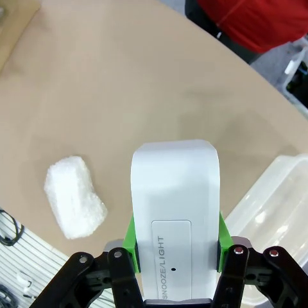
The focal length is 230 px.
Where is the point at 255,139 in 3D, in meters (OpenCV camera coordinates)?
(0.213, -0.031, 0.461)

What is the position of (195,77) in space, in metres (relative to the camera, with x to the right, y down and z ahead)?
(0.080, -0.150, 0.440)

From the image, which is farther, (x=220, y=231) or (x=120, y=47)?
(x=120, y=47)

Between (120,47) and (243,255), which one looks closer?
(243,255)

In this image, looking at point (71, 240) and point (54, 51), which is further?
point (71, 240)

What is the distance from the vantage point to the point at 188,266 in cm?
11.6

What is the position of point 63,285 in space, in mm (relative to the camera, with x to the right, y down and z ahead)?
(-40, 56, 86)

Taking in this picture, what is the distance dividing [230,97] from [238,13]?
21.1cm

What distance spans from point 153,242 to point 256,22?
0.519 meters

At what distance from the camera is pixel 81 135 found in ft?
1.519

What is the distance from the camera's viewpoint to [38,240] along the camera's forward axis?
658 millimetres

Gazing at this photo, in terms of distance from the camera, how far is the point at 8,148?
46.9cm

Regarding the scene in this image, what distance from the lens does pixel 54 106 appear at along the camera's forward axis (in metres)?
0.452

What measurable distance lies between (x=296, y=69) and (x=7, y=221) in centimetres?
157.2

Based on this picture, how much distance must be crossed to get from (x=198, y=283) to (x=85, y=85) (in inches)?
16.57

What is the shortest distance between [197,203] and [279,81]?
147.3 centimetres

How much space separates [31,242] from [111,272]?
72.5cm

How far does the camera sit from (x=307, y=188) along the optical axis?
1.571ft

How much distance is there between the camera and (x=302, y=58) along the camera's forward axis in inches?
44.32

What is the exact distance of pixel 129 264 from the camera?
0.320 feet

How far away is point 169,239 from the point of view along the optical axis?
113mm

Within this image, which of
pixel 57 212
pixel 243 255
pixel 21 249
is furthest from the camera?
pixel 21 249

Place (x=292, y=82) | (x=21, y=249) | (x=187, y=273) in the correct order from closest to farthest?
(x=187, y=273)
(x=21, y=249)
(x=292, y=82)
